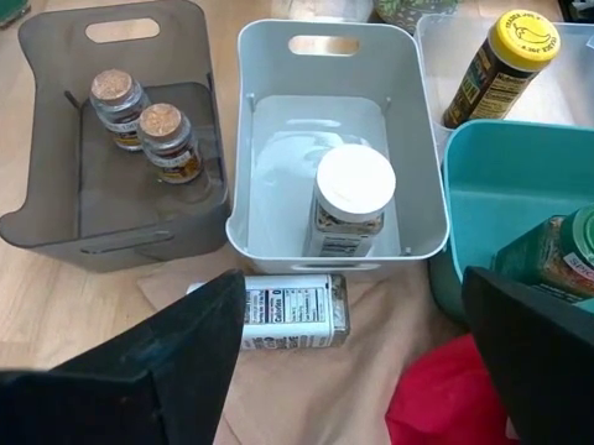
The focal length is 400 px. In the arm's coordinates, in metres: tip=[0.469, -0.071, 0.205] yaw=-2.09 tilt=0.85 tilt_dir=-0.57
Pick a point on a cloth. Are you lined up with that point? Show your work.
Cloth: at (443, 402)
Going straight down, the gripper lands at: (309, 380)
Gap right in the picture ≈ 0.085 m
Gap up in the picture ≈ -0.016 m
Picture right, in the arm's axes = (cos(yaw), sin(yaw)) = (cos(-2.09), sin(-2.09)) = (-0.496, -0.868)
Picture up, in the arm's axes = (-sin(yaw), cos(yaw)) = (0.868, -0.496)
Move = gap right × picture right + gap up × picture up = 0.085 × (-0.496, -0.868) + (-0.016) × (0.868, -0.496) = (-0.056, -0.066) m
New position = tip + move = (0.469, -0.071) + (-0.056, -0.066) = (0.413, -0.137) m
Distance to move = √((-0.056)² + (-0.066)²) = 0.087 m
Lined up (within 0.02 m)? 0.087 ≥ 0.02, so no
